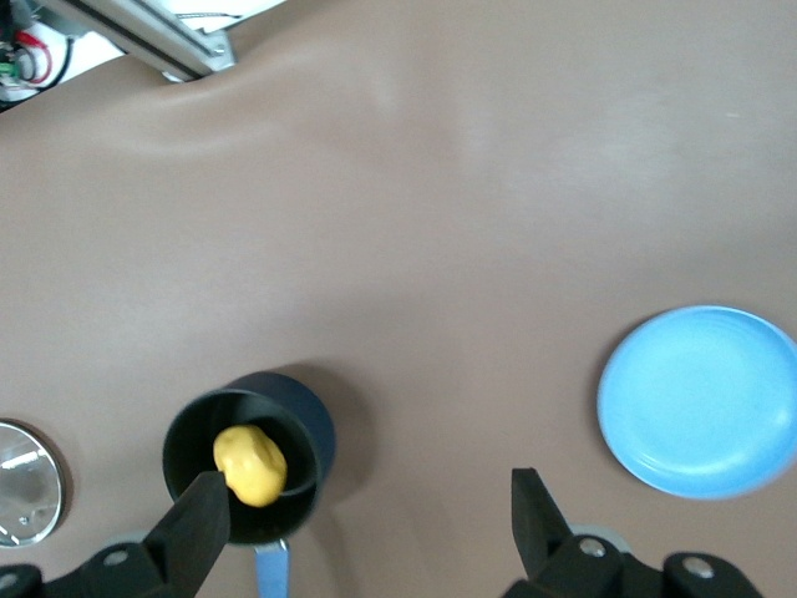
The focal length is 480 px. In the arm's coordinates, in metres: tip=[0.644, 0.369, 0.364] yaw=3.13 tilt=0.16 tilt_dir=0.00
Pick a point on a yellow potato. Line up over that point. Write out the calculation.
Yellow potato: pixel (253, 466)
Where the gripper would land: (442, 316)
Error right in the picture: about -0.196 m
Error up in the picture: about -0.153 m
Picture right, in the arm's axes = (cos(yaw), sin(yaw)) = (cos(3.13), sin(3.13)) = (-1.000, 0.012)
Picture up, in the arm's axes = (-sin(yaw), cos(yaw)) = (-0.012, -1.000)
Move = error right * picture right + error up * picture up = -0.196 * (-1.000, 0.012) + (-0.153) * (-0.012, -1.000) = (0.198, 0.151) m
Goal = tip + move = (0.644, 0.369) + (0.198, 0.151) = (0.842, 0.520) m
Length of the move = sqrt(0.198^2 + 0.151^2) = 0.249 m
Lined up to begin with (within 0.02 m)? 0.249 >= 0.02, so no
